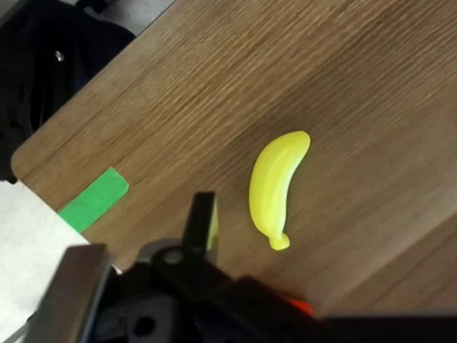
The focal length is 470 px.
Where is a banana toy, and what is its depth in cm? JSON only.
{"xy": [278, 160], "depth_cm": 36.8}
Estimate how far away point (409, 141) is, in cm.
39.1
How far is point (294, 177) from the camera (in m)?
0.392
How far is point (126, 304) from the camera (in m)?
0.108
